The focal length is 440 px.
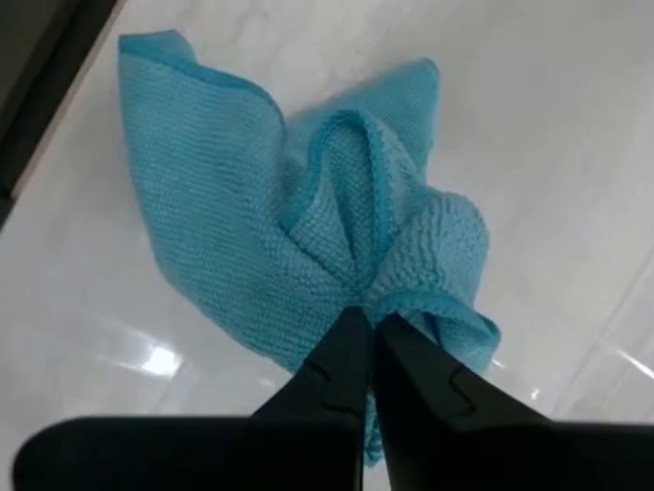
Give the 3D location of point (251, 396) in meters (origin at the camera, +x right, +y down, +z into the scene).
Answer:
(-0.050, 0.100, 0.292)

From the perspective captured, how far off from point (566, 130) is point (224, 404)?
314 millimetres

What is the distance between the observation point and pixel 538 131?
0.320 m

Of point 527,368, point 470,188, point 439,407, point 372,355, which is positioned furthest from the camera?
point 527,368

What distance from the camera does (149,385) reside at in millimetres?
267

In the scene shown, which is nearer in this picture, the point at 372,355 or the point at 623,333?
the point at 372,355

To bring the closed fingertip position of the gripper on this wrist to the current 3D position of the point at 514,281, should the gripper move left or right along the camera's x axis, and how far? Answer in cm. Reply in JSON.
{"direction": "right", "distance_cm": 13.7}

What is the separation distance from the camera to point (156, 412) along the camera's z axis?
27.2cm

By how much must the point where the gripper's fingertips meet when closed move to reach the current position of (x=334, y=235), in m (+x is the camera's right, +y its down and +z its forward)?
(-0.009, -0.022, 0.024)

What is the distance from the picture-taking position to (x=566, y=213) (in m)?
0.348

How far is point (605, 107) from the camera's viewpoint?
1.103 feet

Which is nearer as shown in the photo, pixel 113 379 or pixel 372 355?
pixel 372 355

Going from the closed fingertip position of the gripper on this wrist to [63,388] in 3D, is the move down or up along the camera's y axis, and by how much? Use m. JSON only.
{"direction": "down", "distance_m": 0.062}

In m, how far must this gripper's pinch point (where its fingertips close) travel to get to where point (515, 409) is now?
0.051

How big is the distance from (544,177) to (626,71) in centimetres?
10.5

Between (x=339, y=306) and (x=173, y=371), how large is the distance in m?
0.185

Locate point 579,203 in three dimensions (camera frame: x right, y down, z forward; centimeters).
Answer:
(20.3, -3.3, 35.1)

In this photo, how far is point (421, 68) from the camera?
268 millimetres

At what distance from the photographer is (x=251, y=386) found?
291 mm

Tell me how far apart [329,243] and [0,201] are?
18.6 cm

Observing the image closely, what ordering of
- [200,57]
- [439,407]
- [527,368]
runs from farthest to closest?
1. [527,368]
2. [200,57]
3. [439,407]

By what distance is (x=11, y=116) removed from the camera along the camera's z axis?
0.706 ft

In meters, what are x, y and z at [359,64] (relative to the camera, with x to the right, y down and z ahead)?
(0.019, -0.108, 0.263)

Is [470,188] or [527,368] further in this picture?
[527,368]

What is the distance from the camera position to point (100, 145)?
8.97 inches

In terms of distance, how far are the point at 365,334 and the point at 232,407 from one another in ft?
0.756

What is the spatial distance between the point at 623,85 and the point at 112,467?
1.360ft
